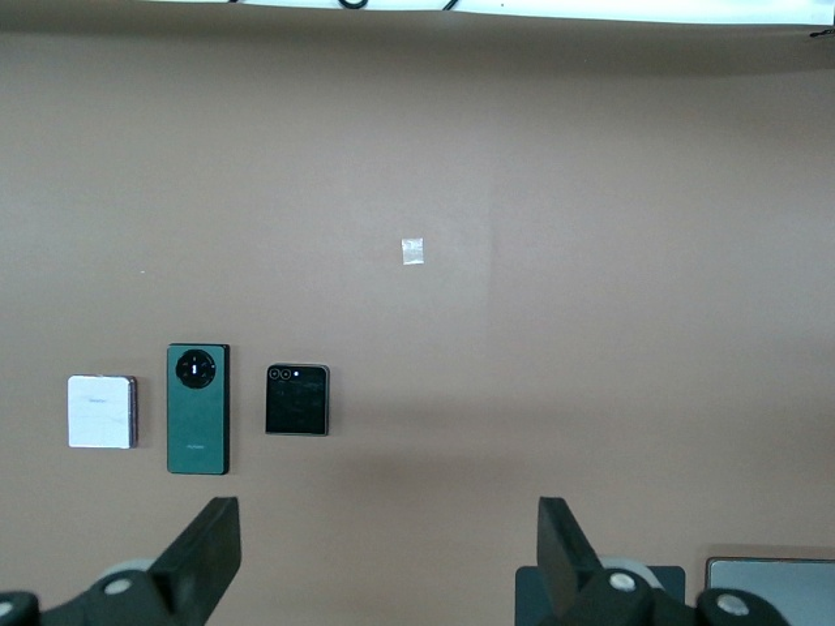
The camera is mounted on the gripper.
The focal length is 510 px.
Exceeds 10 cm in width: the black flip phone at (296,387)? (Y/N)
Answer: N
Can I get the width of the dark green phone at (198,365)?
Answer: 7.4 cm
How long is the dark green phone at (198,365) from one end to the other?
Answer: 15.5 cm
